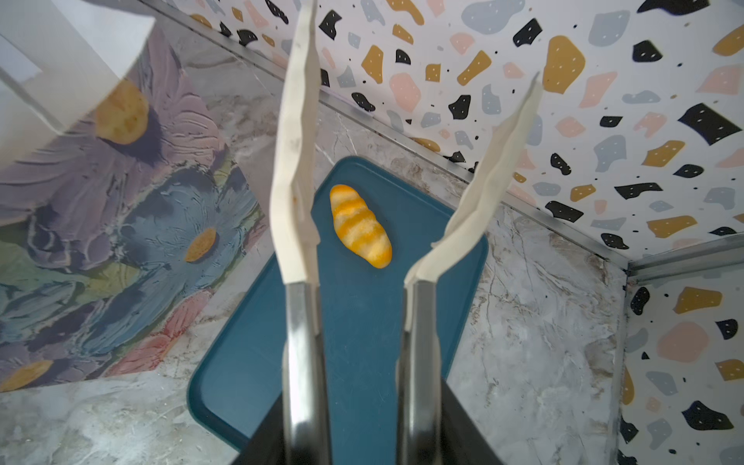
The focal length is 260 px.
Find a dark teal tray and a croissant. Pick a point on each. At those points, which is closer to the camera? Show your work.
Dark teal tray: at (236, 381), depth ≈ 30.6 cm
Croissant: at (360, 231), depth ≈ 35.0 cm
Depths: 30.6 < 35.0
Closer: dark teal tray
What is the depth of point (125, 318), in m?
0.21
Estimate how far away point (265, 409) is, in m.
0.30
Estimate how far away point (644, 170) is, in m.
0.34
